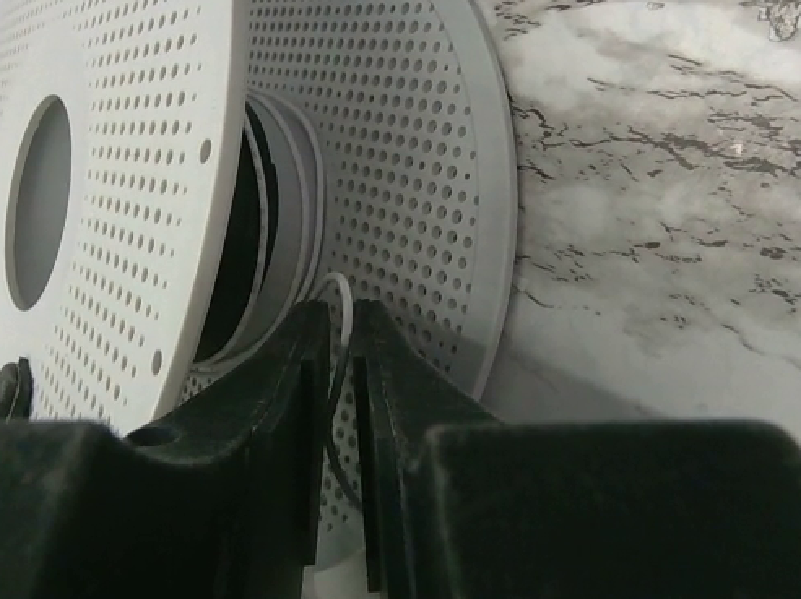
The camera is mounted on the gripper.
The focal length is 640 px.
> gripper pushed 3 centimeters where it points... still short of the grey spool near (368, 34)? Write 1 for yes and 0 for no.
1
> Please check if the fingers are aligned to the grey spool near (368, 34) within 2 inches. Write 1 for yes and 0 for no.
1
